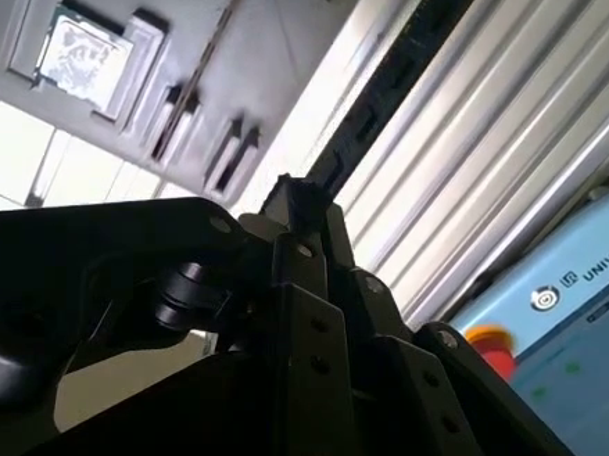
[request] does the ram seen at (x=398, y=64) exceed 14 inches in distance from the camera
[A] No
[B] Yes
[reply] A
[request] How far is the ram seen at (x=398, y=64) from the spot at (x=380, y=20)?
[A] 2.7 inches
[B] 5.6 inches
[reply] B
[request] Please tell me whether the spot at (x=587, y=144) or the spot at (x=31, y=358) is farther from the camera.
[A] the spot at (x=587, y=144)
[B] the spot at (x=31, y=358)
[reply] A
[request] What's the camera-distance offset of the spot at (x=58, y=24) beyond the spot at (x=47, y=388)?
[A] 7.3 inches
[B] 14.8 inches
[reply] A
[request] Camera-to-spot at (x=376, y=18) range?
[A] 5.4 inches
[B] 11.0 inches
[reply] B
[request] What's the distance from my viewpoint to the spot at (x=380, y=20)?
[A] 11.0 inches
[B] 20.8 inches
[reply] A
